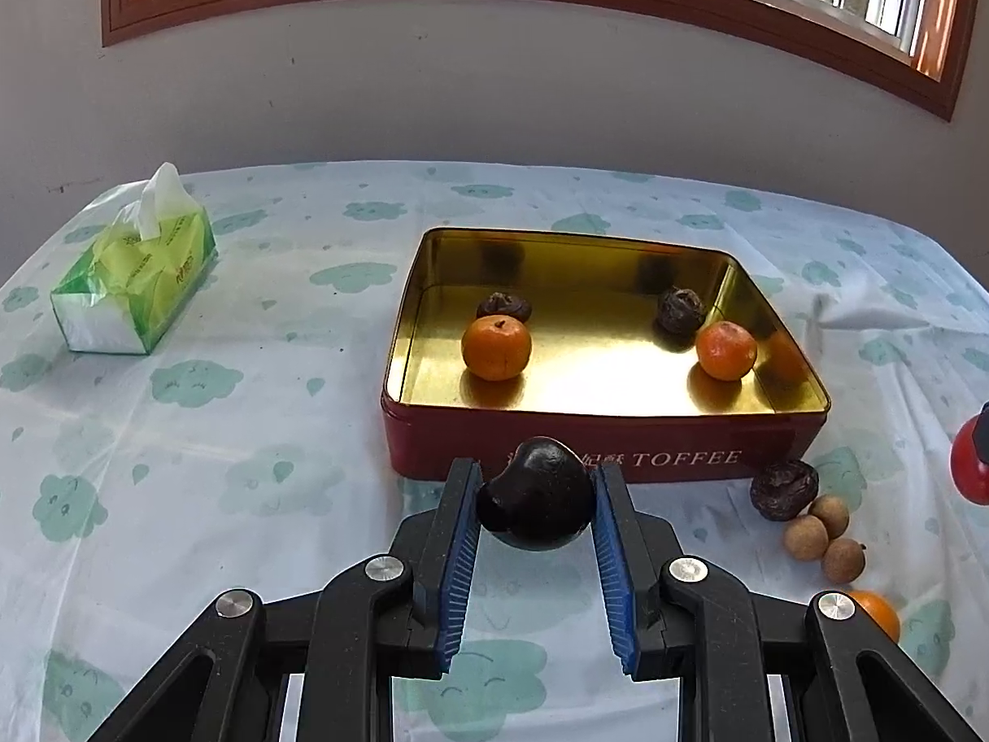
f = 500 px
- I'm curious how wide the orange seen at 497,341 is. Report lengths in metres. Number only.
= 0.041
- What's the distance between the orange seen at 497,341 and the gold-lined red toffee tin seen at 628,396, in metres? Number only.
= 0.087
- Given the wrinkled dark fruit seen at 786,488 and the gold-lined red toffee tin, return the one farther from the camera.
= gold-lined red toffee tin
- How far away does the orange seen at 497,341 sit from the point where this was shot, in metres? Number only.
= 0.284
